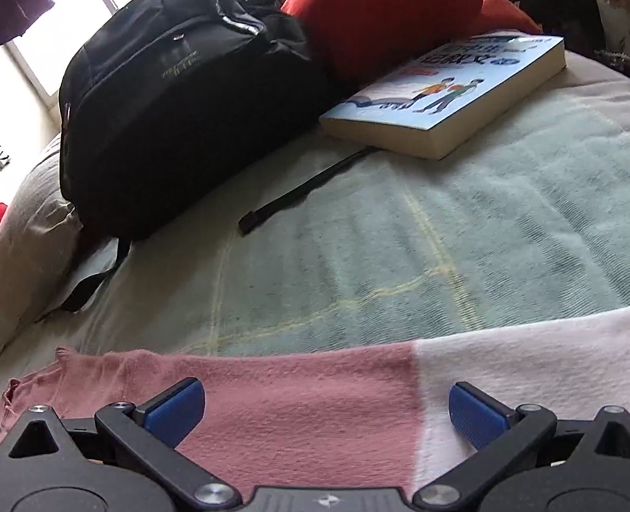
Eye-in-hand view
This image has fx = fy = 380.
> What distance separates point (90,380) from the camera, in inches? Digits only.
10.5
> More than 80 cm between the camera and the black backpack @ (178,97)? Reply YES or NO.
NO.
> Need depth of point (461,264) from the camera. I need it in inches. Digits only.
7.8
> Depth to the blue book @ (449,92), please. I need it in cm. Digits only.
32.0
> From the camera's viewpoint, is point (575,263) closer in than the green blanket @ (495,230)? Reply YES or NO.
YES.
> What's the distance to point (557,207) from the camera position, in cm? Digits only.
19.4
